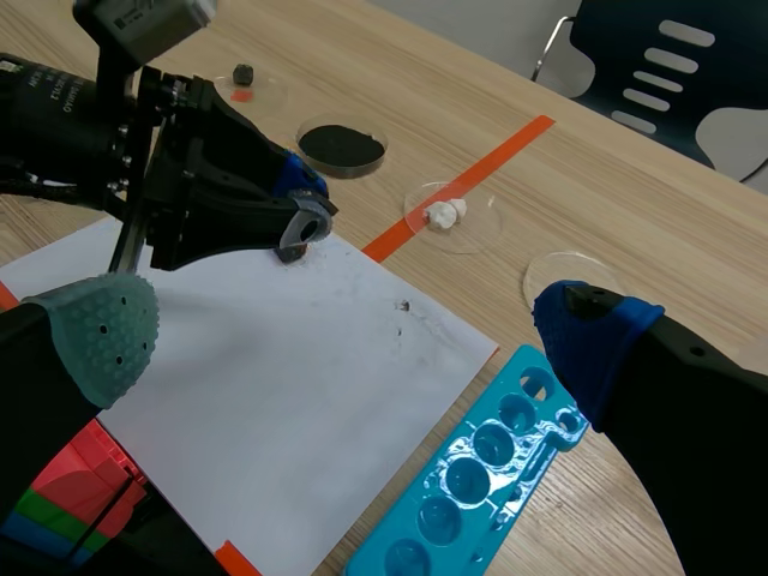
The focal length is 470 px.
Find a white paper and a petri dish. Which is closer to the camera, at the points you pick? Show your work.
White paper: at (294, 383), depth ≈ 30.8 cm
Petri dish: at (473, 234), depth ≈ 41.6 cm
Compare the depths: 30.8 < 41.6
Answer: white paper
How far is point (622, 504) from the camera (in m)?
0.286
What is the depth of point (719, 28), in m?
0.954
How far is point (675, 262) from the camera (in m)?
0.427
